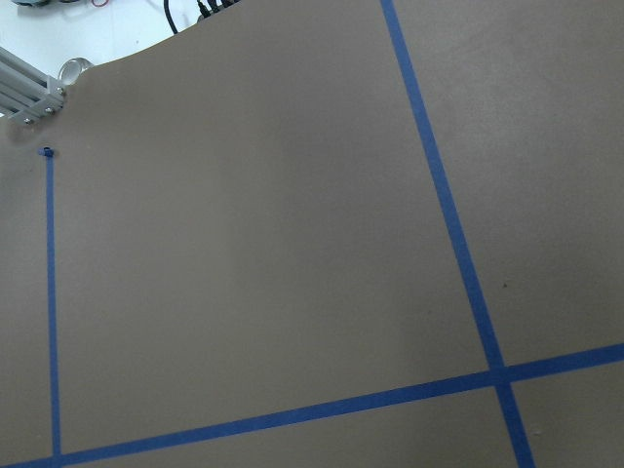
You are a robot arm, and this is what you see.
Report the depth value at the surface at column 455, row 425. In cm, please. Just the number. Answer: 30.4
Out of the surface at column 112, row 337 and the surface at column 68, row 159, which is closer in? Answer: surface at column 112, row 337
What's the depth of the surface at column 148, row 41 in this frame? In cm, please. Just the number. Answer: 65.0
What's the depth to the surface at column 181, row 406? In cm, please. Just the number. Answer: 38.0
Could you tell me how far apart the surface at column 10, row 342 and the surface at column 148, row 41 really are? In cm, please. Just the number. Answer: 43.8
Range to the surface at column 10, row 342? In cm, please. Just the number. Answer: 46.8
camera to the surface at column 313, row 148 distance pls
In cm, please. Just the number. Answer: 39.2
